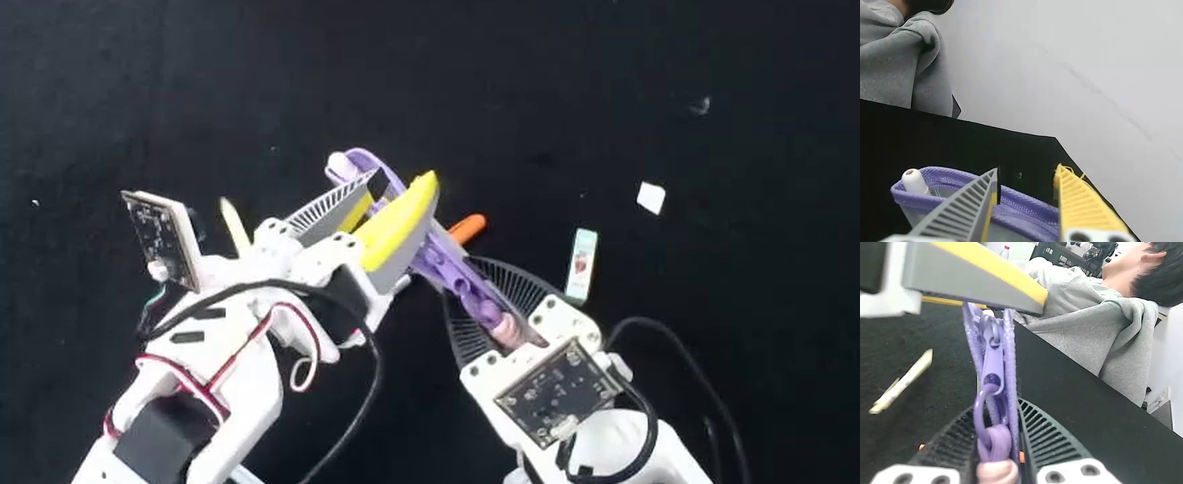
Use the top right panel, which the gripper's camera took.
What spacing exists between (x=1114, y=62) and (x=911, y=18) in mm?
584

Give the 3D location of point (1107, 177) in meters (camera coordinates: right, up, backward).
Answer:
(0.280, -0.181, -0.708)

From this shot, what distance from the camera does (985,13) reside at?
116.1cm

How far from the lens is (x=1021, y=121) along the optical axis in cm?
95.4

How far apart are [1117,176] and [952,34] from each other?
1148 mm

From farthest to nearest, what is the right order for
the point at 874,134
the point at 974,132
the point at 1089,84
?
the point at 1089,84 → the point at 974,132 → the point at 874,134

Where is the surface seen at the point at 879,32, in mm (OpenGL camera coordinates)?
(-274, 173, -459)

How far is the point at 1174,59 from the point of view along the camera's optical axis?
62.8cm

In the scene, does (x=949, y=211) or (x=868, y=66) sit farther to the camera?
(x=868, y=66)

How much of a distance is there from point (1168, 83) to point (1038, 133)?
44.7 centimetres

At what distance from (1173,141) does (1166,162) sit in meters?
0.059

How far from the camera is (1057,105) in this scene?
33.34 inches

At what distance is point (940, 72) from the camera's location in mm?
553

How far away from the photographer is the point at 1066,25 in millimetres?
849

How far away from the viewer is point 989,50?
112.4cm

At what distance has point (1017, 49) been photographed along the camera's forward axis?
3.274ft

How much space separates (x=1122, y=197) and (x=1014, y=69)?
64.1cm

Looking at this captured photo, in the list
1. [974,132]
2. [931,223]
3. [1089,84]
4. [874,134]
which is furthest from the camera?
[1089,84]

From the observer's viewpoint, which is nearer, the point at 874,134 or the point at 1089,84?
the point at 874,134

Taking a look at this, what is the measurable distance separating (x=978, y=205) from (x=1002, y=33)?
1070mm

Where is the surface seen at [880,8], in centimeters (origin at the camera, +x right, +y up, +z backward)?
(-30.2, 24.5, -50.6)

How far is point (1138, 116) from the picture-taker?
2.190 ft

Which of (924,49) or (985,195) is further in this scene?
(924,49)
